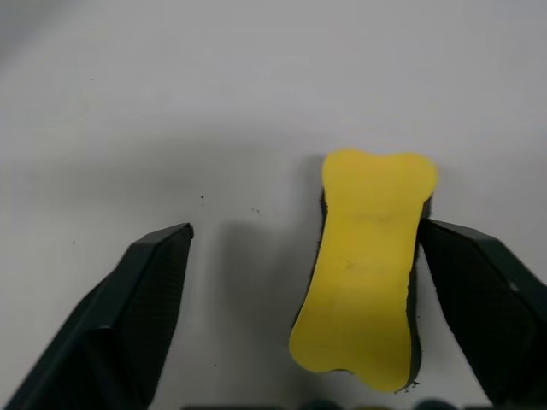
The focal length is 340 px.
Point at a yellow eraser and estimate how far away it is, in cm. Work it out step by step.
Pixel: (352, 326)
Edge pixels: (352, 371), (373, 156)
Size in pixels = √((373 - 352)² + (371 - 156)²) = 216 px
True size ≈ 6.1 cm
Depth = focal length · true size / size in pixels = 340 · 6.1 / 216 = 9.6 cm
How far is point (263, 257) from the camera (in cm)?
11.5
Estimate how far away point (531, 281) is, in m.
0.064
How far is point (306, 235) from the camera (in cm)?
11.6
